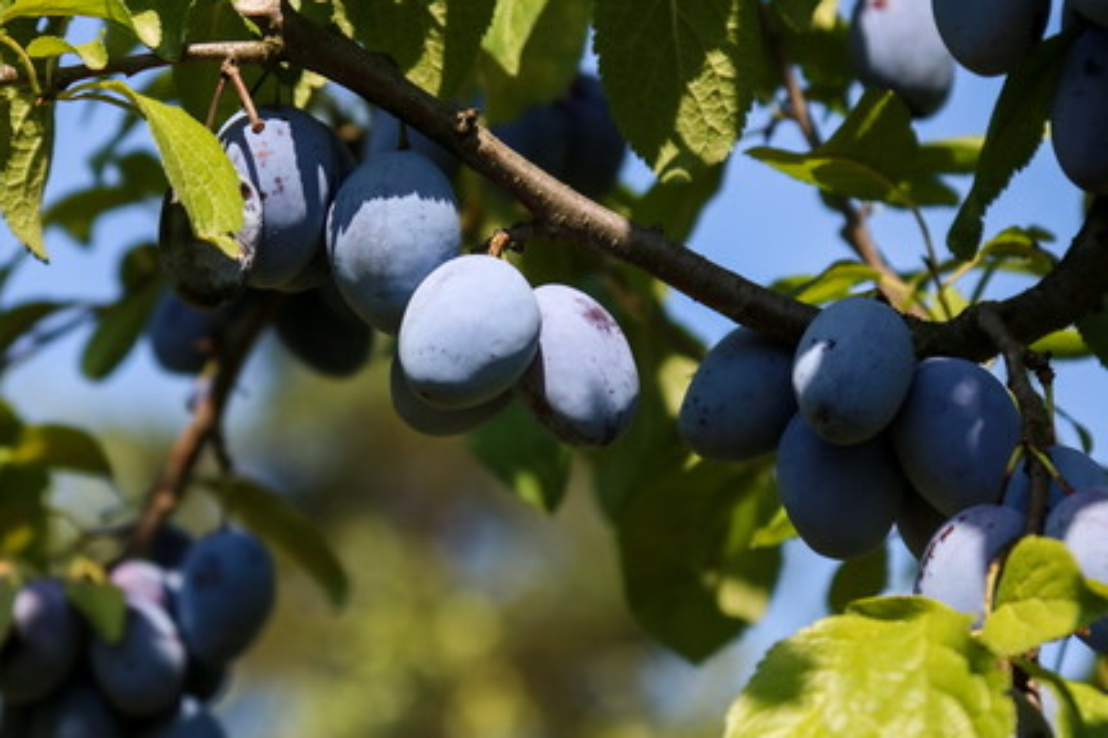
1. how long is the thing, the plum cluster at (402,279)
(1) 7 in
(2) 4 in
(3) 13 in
2
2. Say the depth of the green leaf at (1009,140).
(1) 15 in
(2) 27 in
2
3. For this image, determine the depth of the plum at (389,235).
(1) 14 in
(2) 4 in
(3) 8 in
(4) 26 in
4
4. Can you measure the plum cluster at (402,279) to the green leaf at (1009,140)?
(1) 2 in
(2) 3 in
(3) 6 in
3
